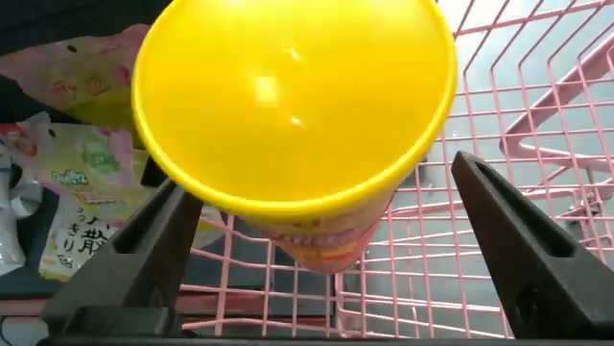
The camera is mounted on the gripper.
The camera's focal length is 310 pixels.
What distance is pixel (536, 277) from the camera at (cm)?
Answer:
Pixel (536, 277) sits about 7.5 centimetres away.
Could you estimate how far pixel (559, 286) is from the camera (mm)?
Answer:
I'd estimate 68 millimetres.
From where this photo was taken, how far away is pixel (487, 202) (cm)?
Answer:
I'd estimate 9.7 centimetres.
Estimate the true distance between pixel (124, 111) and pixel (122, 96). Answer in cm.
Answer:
Just about 1.7 centimetres.
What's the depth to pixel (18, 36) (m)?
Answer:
0.268 metres, roughly.
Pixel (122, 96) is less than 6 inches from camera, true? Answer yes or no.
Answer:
No.
